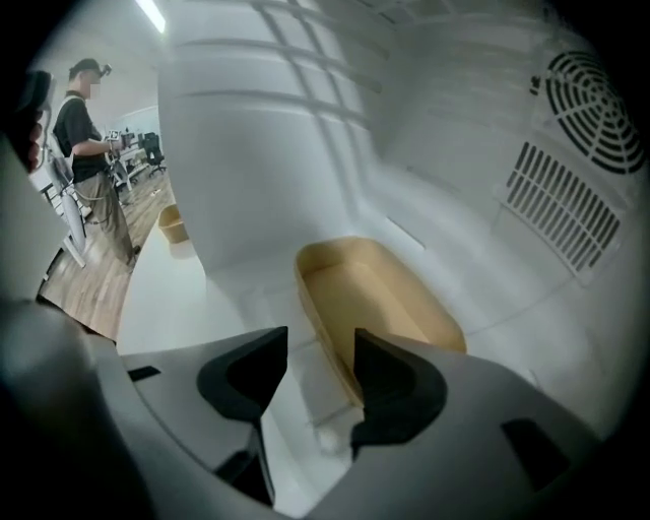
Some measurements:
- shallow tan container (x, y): x=379, y=300
